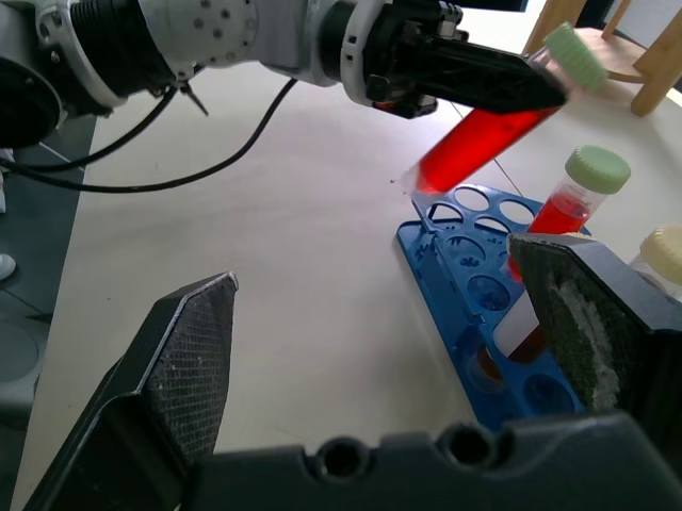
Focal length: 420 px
the green cap at pixel (598, 169) width (real): 1.2 in
depth at the green cap at pixel (598, 169): 8.5 in
